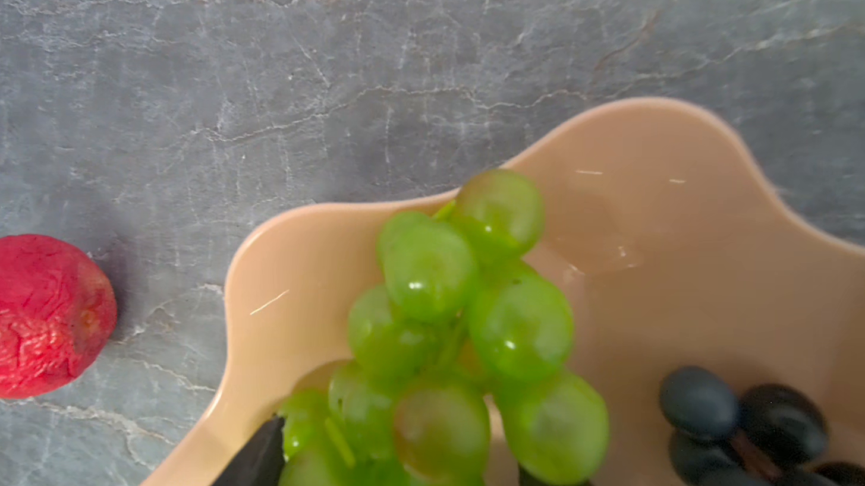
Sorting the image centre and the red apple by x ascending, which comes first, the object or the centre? the object
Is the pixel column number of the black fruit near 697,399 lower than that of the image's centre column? no
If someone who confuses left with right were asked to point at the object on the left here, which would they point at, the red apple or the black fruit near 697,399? the black fruit
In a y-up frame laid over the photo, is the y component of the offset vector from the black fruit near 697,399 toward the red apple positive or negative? positive
